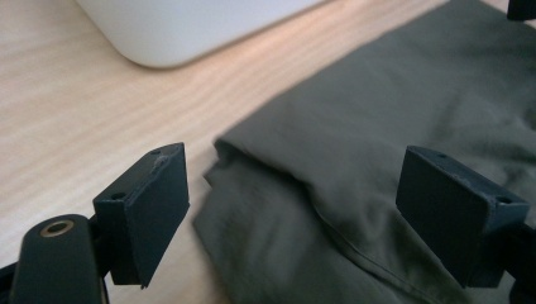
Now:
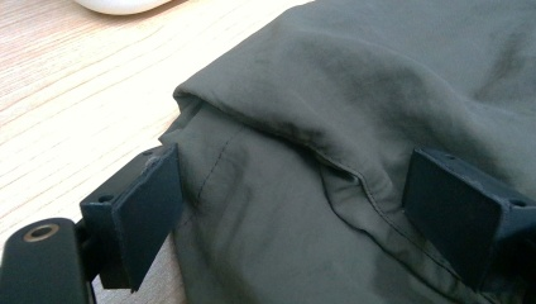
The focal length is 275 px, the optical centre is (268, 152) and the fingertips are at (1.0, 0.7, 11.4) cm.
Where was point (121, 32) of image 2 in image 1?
[158, 82]
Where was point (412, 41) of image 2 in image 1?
[382, 110]
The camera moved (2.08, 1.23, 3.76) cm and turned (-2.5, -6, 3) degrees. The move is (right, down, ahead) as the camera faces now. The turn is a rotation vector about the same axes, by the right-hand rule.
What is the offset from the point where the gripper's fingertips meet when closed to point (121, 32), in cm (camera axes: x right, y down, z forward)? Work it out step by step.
Match in image 1: (158, 82)
Lens distortion: small
Without the rotation = (158, 82) rotated by (2.5, 6, -3) degrees = (185, 77)
Parallax in x = 185 - 121 = 64 px
Pixels from centre = 185 - 268 = -83 px
Depth = (focal length * move right - pixels from centre * move ahead) / parallax = (275 * 2.08 - (-83) * 3.76) / 64 = (572 - (-312.08)) / 64 = 884.08 / 64 = 13.8 cm
Right of the camera = (x - centre x) * depth / focal length = (121 - 268) * 13.8 / 275 = -7.4 cm
Down from the camera = (y - centre y) * depth / focal length = (32 - 152) * 13.8 / 275 = -6.0 cm
From the fingertips = (right, down, depth) - fingertips = (-7.4, -6.0, 13.8) - (1.0, 0.7, 11.4) = (-8.4, -6.7, 2.4) cm
Would the fingertips close on that exact spot? no
